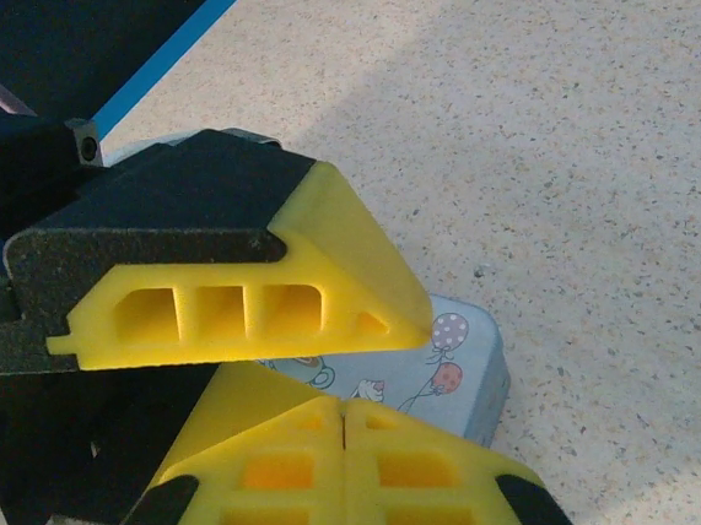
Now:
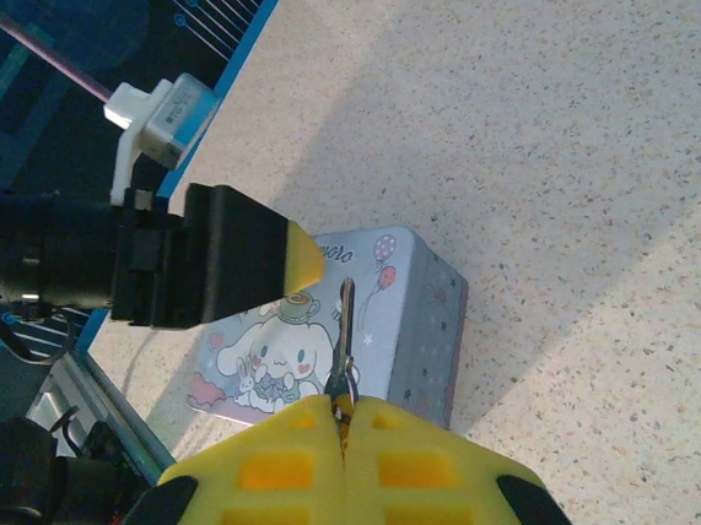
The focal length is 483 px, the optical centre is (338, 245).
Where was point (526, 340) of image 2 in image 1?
[578, 484]
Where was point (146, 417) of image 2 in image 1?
hidden
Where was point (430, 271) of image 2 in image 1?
[494, 374]
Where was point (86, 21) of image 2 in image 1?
out of view
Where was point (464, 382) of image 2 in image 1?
hidden
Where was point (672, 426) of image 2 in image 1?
out of view
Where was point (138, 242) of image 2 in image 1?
hidden
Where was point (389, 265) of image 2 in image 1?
[453, 362]
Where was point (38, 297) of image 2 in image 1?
moved
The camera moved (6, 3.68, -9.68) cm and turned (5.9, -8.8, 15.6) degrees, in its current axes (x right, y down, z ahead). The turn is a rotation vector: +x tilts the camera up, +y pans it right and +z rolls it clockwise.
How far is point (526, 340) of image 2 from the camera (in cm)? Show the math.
Match in image 1: (578, 484)
Lens distortion: small
Without the rotation = (578, 484) rotated by (-5.9, 8.8, -15.6) degrees = (771, 481)
Disparity in x = 771 − 526 = 245 px
Pixels from centre = 771 − 338 = 433 px
Depth = (focal length × move right − pixels from centre × move ahead) / disparity = (483 × 6 − 433 × (-9.68)) / 245 = (2898 − (-4191.44)) / 245 = 7089.44 / 245 = 28.9 cm
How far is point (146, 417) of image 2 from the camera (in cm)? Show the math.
Match in image 1: hidden, so can't triangulate
Depth by eye ≈ 50.4 cm
